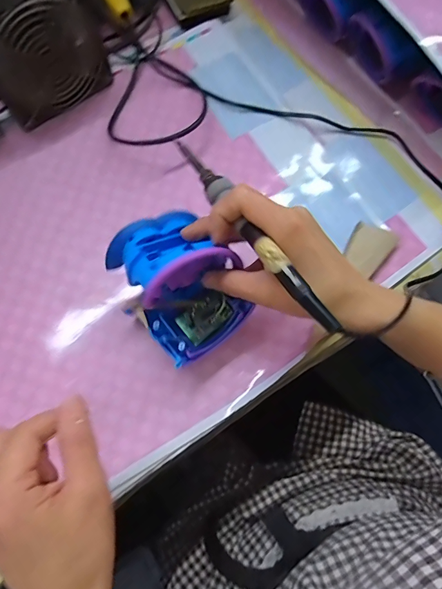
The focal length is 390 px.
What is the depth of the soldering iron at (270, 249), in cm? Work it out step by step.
Opposite edges: (182, 142), (325, 328)
Physical size parallel to the image plane ≈ 16.7 cm
Size in the image = sqrt((325 - 182)^2 + (328 - 142)^2) = 235 px
Distance = focal length * physical size / size in the image = 390 * 16.7 / 235 = 27.7 cm
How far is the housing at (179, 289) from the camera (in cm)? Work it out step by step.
Opposite edges: (138, 220), (221, 342)
Physical size parallel to the image plane ≈ 11.8 cm
Size in the image = sqrt((221 - 138)^2 + (342 - 220)^2) = 148 px
Distance = focal length * physical size / size in the image = 390 * 11.8 / 148 = 31.1 cm
